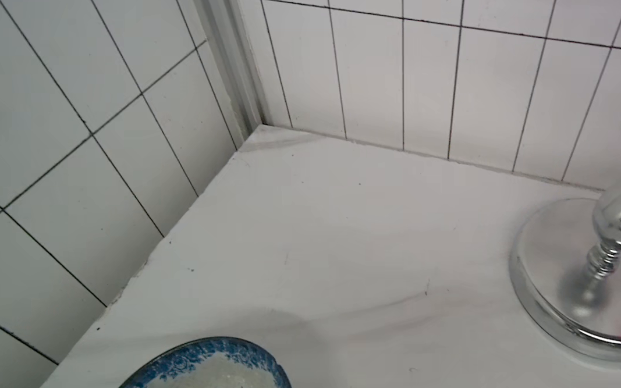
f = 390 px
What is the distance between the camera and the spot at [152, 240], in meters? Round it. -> 0.45 meters.
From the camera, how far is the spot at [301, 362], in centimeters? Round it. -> 30 centimeters.
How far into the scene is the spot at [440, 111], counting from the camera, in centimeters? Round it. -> 41 centimeters.
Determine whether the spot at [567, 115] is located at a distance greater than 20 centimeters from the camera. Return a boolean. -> True
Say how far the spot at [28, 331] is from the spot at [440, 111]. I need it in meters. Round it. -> 0.41 meters.
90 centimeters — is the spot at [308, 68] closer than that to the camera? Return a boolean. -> True
